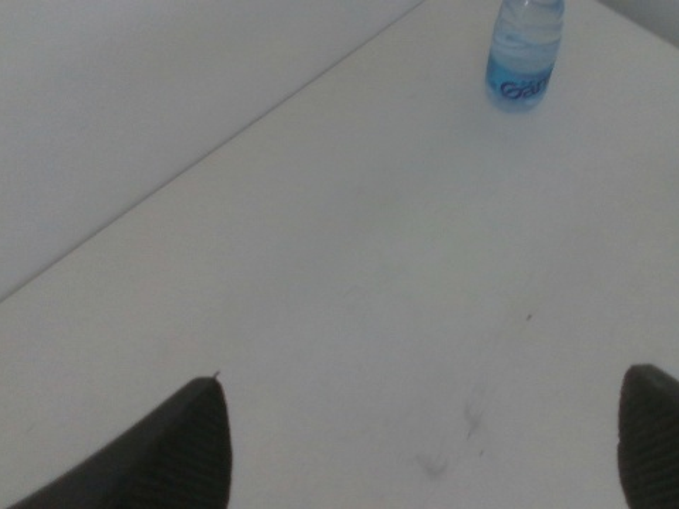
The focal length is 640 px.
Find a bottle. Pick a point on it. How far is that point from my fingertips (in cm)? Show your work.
Where the fingertips would meet: pixel (422, 421), depth ≈ 11.9 cm
Bottle: pixel (529, 20), depth ≈ 55.6 cm
Ahead = object depth − fingertip depth = 55.6 − 11.9 = 43.7 cm
Right of the fingertips ≈ 10.7 cm
Down from the fingertips ≈ -23.4 cm
Total distance = √(ahead² + right² + down²) = √(43.7² + 10.7² + (-23.4)²) = 50.7 cm
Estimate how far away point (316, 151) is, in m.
0.660
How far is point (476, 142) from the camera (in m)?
0.652
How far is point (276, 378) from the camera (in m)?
0.536
